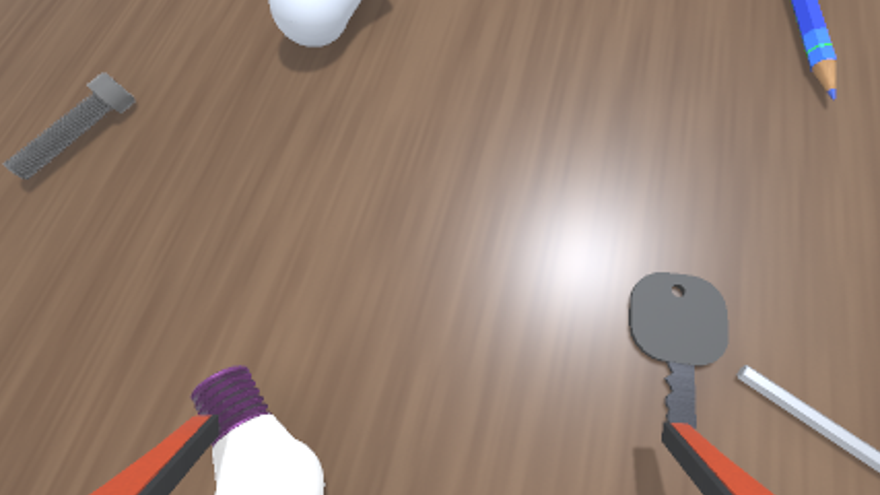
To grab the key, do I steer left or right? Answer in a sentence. To center on the key, the arm must translate right.
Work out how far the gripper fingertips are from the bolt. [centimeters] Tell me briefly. Distance from the fingertips to the bolt: 19.4cm.
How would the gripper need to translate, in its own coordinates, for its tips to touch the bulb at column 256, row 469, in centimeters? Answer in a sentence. The arm brings its fingertips to the bulb at column 256, row 469 by translating the gripper 4.6cm left, 1.1cm down and 0.1cm back.
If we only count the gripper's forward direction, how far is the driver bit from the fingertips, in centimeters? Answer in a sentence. The along-axis distance from the fingertips to the driver bit works out to 0.8cm.
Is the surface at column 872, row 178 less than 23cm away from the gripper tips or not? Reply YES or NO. YES.
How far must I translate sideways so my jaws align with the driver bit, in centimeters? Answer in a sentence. The left-right offset of the driver bit with respect to the end effector is 10.0cm right.
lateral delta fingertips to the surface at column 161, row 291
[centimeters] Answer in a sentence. For the fingers to line up with the surface at column 161, row 291, the hand should shift 10.1cm left.
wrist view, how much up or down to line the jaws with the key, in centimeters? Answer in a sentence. To bring the jaws onto the key vertically in the wrist view, the gripper should travel 1.5cm up.
